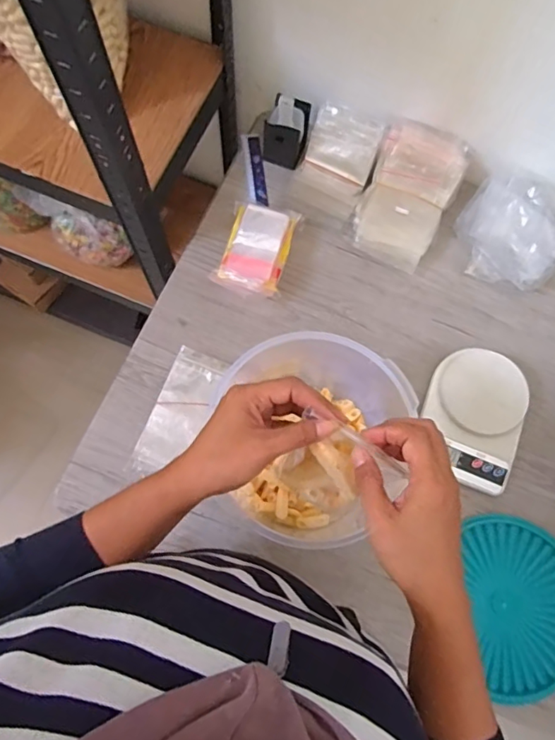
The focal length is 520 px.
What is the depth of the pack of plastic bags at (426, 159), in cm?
75.1
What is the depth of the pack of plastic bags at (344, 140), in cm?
77.5
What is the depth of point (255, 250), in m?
0.714
